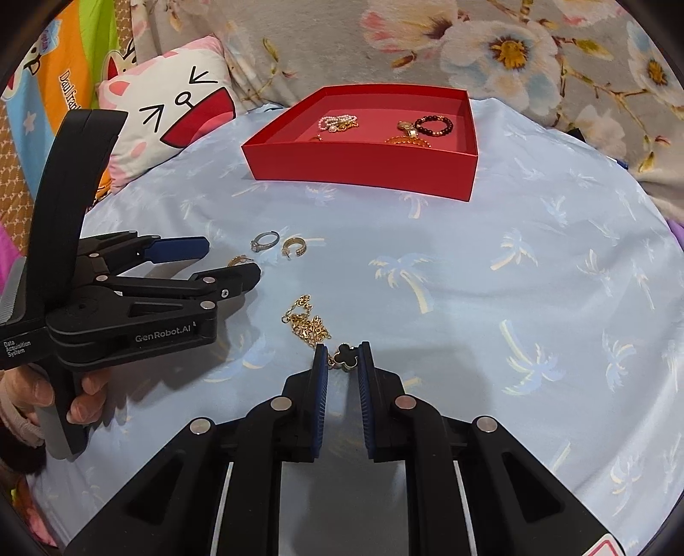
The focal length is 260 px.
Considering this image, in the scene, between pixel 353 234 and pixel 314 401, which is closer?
pixel 314 401

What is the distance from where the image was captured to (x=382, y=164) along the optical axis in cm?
21.7

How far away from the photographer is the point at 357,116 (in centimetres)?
36.3

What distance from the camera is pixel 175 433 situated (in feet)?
0.36

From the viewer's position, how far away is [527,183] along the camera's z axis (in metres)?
0.23

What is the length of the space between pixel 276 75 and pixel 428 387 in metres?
0.66

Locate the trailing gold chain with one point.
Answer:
(306, 323)

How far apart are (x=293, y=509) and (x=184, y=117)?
65.1 centimetres

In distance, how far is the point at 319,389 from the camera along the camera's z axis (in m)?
0.09

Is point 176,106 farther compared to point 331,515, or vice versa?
point 176,106

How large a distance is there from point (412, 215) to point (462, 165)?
63 mm

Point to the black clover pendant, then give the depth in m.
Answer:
[347, 356], 0.130 m

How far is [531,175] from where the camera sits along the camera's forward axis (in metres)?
0.24

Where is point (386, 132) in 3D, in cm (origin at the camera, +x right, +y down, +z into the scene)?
(5.8, -21.0, 31.3)

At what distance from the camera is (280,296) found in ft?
0.55

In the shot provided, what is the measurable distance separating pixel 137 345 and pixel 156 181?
0.45 m

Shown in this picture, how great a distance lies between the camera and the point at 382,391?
8.7 cm

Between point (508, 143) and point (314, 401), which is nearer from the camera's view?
point (314, 401)

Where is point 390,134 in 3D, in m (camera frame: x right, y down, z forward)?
(0.063, -0.205, 0.308)
